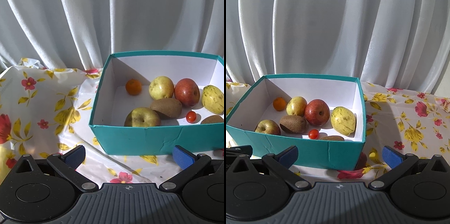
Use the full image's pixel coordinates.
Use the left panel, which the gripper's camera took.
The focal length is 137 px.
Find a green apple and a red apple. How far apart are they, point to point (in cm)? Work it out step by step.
Green apple: pixel (143, 117), depth ≈ 24.9 cm
Red apple: pixel (187, 92), depth ≈ 28.1 cm
Gap across the image ≈ 11.7 cm
Depth gap = 28.1 − 24.9 = 3.2 cm
Straight-line distance = √(gap across the image² + depth gap²) = √(11.7² + 3.2²) = 12.1 cm
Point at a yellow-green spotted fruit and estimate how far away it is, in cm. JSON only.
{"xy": [213, 99], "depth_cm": 26.5}
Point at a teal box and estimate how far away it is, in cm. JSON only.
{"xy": [164, 138], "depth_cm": 19.3}
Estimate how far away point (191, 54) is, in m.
0.29
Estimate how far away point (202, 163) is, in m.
0.08
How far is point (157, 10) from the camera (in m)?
0.31
